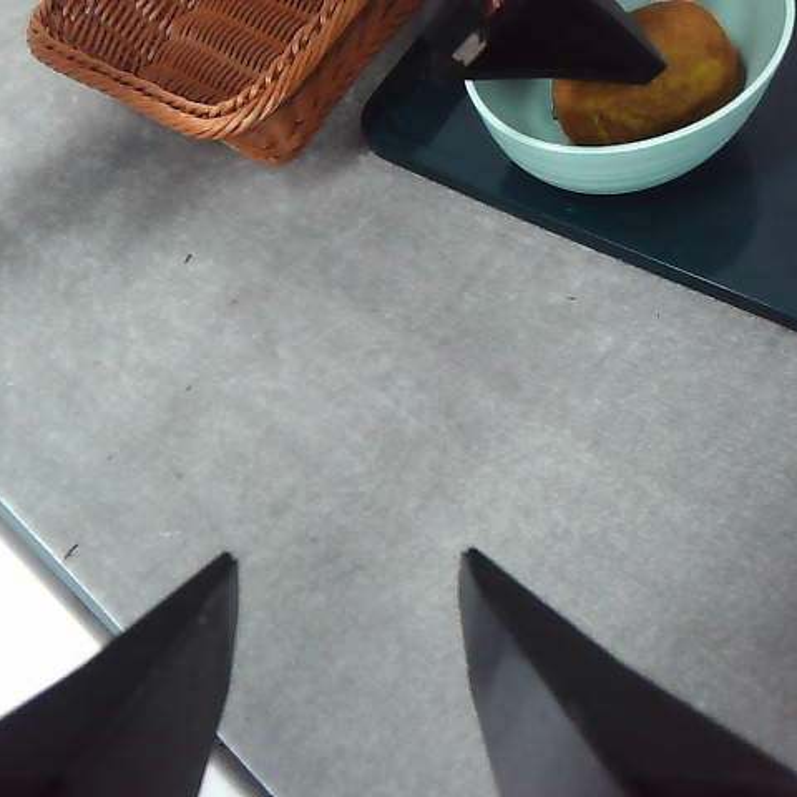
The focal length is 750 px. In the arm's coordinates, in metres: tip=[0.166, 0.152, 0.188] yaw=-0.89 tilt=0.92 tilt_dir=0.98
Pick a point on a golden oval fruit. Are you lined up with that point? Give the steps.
Golden oval fruit: pixel (664, 95)
Where the gripper would land if lowered vertically: (516, 697)
Gap right in the picture ≈ 0.086 m
Gap up in the picture ≈ 0.206 m
Picture right, in the arm's axes = (cos(yaw), sin(yaw)) = (cos(-0.89), sin(-0.89)) = (0.629, -0.777)
Picture up, in the arm's axes = (-sin(yaw), cos(yaw)) = (0.777, 0.629)
Move = gap right × picture right + gap up × picture up = 0.086 × (0.629, -0.777) + 0.206 × (0.777, 0.629) = (0.214, 0.063) m
Target = tip + move = (0.166, 0.152) + (0.214, 0.063) = (0.380, 0.215) m
Length of the move = √(0.214² + 0.063²) = 0.223 m
Lined up (within 0.02 m)? 0.223 ≥ 0.02, so no
